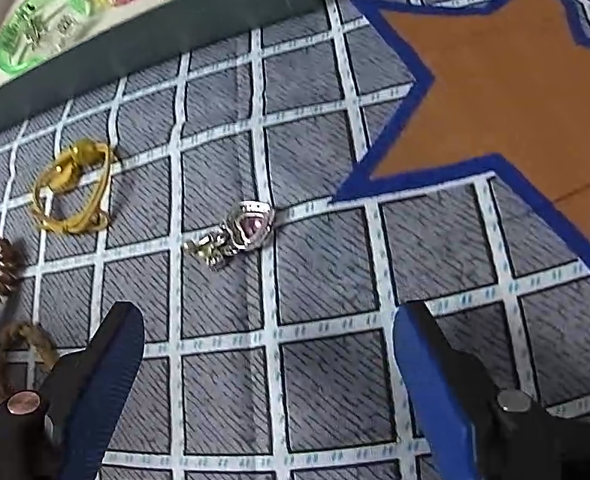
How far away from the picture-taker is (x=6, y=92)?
21.9 centimetres

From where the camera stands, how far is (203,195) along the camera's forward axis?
0.185 metres

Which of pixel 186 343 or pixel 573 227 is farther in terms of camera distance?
pixel 186 343

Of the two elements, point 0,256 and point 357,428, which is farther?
point 0,256

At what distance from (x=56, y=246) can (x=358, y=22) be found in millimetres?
176

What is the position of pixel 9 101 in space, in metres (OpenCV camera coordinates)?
(-0.169, -0.079, 0.227)

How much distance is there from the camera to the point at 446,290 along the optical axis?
0.468ft

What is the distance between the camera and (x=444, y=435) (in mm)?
81

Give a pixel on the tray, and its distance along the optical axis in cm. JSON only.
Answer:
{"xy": [129, 56], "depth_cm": 21.5}

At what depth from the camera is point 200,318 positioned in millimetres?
165

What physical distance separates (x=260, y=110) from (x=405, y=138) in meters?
0.063

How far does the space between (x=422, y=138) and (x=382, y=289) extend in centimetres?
5.8

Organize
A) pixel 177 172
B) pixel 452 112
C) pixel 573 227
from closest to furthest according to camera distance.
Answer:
pixel 573 227 < pixel 452 112 < pixel 177 172

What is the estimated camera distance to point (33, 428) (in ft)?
0.223

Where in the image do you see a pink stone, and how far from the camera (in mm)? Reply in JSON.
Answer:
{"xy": [238, 237], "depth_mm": 169}

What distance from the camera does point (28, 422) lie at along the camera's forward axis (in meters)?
0.068

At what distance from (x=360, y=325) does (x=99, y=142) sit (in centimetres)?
15.6

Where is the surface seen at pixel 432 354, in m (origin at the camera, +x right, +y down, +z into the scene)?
(0.029, 0.025, 0.093)

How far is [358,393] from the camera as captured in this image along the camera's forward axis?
0.139m
